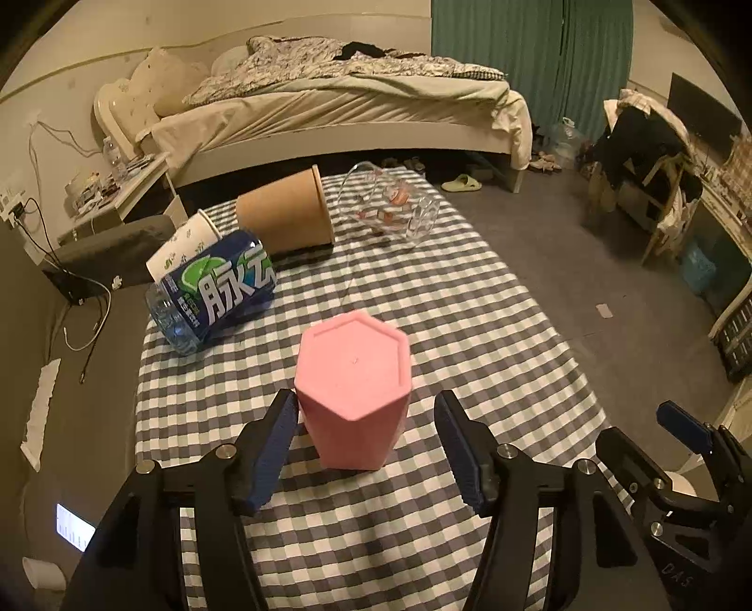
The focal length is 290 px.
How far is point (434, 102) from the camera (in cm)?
100.5
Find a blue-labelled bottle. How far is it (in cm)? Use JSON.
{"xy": [216, 291], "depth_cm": 20.8}
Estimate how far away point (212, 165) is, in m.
1.065
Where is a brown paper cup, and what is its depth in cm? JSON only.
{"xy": [286, 214], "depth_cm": 25.2}
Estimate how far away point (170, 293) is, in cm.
18.7
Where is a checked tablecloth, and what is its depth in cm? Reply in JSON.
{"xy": [357, 540], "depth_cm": 14.6}
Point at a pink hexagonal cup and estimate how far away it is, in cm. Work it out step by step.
Location: (354, 390)
Edges: (294, 386), (411, 392)
Apparent size = √((411 − 294)² + (392 − 386)²) = 117 px
Real size ≈ 4.6 cm
Depth = focal length × real size / apparent size = 290 × 4.6 / 117 = 11.4 cm
